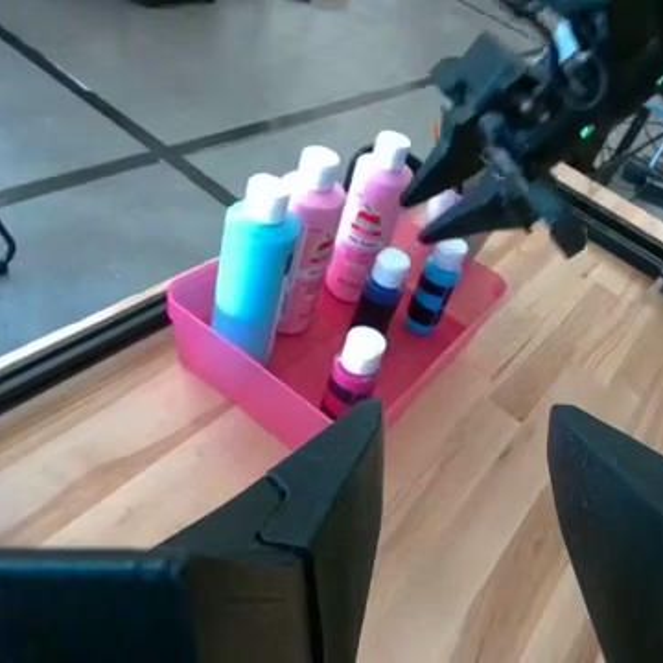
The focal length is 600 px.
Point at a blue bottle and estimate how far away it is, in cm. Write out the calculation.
Location: (260, 231)
Edges: (219, 257), (287, 273)
Apparent span = sqrt((287 - 219)**2 + (273 - 257)**2) = 70 px
Physical span ~ 4.6 cm
Depth = focal length * physical span / apparent span = 600 * 4.6 / 70 = 39.4 cm
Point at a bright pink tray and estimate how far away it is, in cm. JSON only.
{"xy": [277, 389], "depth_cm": 40.5}
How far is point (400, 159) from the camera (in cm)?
48.8
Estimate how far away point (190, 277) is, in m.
0.441
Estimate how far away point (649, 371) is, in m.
0.645
